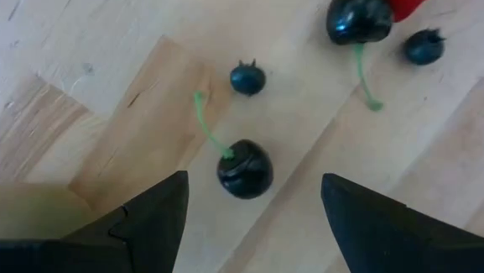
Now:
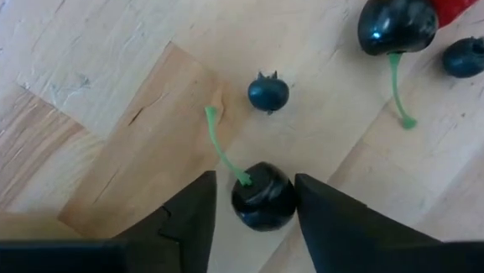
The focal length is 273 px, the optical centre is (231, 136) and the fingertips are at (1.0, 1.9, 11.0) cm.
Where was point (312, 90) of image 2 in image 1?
[289, 76]
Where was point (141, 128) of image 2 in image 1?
[138, 111]
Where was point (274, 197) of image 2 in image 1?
[253, 168]
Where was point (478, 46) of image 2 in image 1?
[432, 37]
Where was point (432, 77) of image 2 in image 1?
[396, 65]
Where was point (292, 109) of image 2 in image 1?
[271, 93]
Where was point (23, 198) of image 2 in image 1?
[37, 171]
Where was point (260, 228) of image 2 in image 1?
[243, 196]
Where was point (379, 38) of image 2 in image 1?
[344, 29]
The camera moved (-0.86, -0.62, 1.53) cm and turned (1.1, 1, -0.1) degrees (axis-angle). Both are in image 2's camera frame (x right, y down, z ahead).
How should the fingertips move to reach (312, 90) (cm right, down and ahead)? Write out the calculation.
Same point in image 1: (289, 76)
Lens distortion: small
With the camera's turn undone = (289, 76) rotated by (-1.1, -1, 0.1) degrees = (284, 82)
Parallax in x = 284 - 312 = -28 px
Pixels from centre = 284 - 231 = 53 px
Depth = (focal length * move right - pixels from centre * move ahead) / parallax = (273 * (-0.86) - 53 * 1.53) / (-28) = (-234.78 - 81.09) / (-28) = -315.87 / (-28) = 11.3 cm
Right of the camera = (x - centre x) * depth / focal length = (312 - 231) * 11.3 / 273 = 3.4 cm
Down from the camera = (y - centre y) * depth / focal length = (90 - 136) * 11.3 / 273 = -1.9 cm
From the fingertips = (right, down, depth) - fingertips = (3.4, -1.9, 11.3) - (1.0, 1.9, 11.0) = (2.4, -3.8, 0.3) cm
If I closed now, would that point be between the fingertips? no
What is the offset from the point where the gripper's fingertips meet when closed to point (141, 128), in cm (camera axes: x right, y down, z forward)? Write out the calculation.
Same point in image 1: (138, 111)
Lens distortion: small
With the camera's turn undone = (138, 111) rotated by (-1.1, -1, 0.1) degrees = (133, 116)
Parallax in y = 116 - 128 = -12 px
Pixels from centre = 116 - 136 = -20 px
Depth = (focal length * move down - pixels from centre * move ahead) / parallax = (273 * (-0.62) - (-20) * 1.53) / (-12) = (-169.26 - (-30.6)) / (-12) = -138.66 / (-12) = 11.6 cm
Right of the camera = (x - centre x) * depth / focal length = (141 - 231) * 11.6 / 273 = -3.8 cm
Down from the camera = (y - centre y) * depth / focal length = (128 - 136) * 11.6 / 273 = -0.3 cm
From the fingertips = (right, down, depth) - fingertips = (-3.8, -0.3, 11.6) - (1.0, 1.9, 11.0) = (-4.8, -2.2, 0.6) cm
If I closed now, would that point be between the fingertips? no
